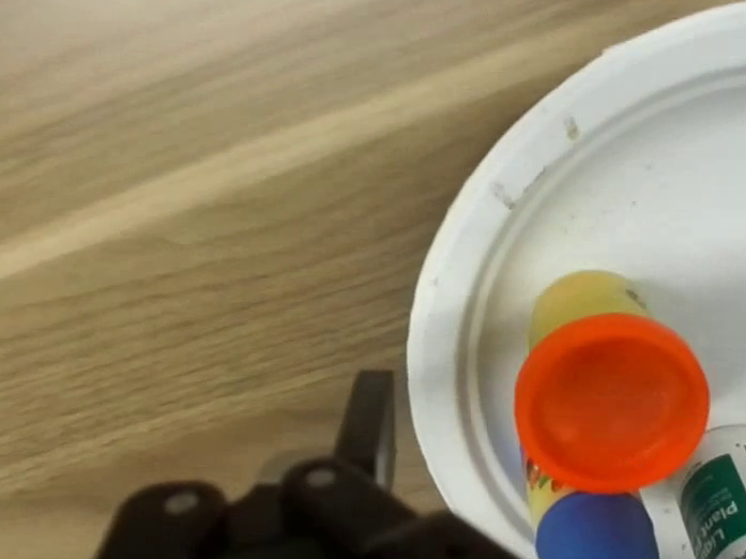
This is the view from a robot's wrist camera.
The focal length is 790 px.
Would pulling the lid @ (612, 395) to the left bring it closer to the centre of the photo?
Yes.
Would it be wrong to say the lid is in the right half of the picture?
No.
